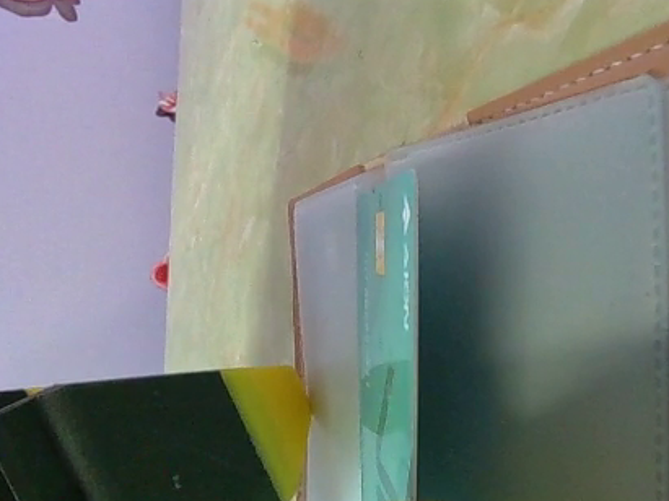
In this image, the depth of the surface at (347, 454) is roughly 14.2 cm.
Weighing the teal credit card at pixel (389, 337) against the surface at (552, 129) for camera distance, the nearer is the surface at (552, 129).
From the viewpoint of this photo, the surface at (257, 18) is 31.1 cm away.
Looking at the surface at (446, 82) and the surface at (463, 244), what sits nearer the lens is the surface at (463, 244).
